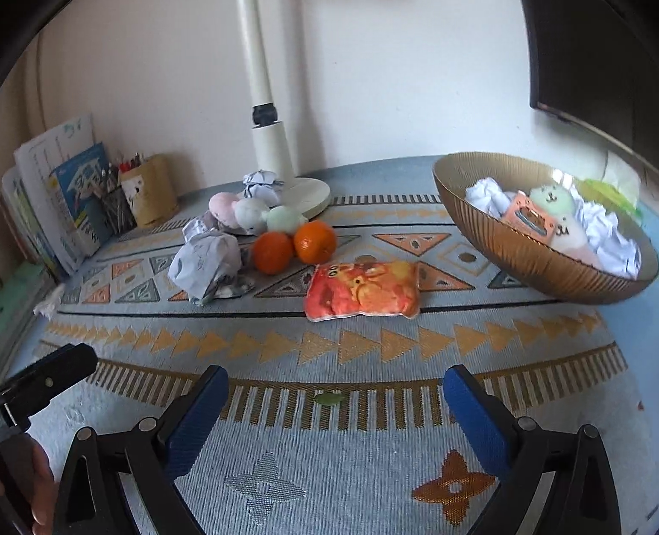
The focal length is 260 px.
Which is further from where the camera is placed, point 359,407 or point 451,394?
point 359,407

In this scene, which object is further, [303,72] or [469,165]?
[303,72]

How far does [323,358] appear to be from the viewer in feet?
0.537

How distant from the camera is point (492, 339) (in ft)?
0.508

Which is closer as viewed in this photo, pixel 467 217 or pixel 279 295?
pixel 467 217

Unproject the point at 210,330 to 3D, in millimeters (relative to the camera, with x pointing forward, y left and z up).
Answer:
(193, 97, -49)

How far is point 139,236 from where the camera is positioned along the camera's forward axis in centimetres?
38.5

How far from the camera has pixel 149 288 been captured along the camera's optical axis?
9.93 inches

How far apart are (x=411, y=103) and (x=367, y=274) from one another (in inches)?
12.50

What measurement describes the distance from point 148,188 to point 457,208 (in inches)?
17.80

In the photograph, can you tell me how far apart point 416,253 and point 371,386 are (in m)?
0.142

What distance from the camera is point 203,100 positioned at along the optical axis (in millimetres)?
347

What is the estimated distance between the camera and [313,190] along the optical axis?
0.351 m

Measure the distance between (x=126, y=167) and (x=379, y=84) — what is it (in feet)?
1.418

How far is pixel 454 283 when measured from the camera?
8.06 inches

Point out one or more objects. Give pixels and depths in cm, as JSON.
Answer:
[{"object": "white lamp post", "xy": [267, 118], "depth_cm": 31.0}, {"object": "golden bowl", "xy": [524, 251], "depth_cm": 13.7}, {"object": "orange snack pouch", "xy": [364, 296], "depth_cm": 18.1}]

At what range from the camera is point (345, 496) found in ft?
0.304

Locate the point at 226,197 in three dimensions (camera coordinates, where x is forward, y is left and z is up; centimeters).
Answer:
(25.2, 10.6, 7.4)
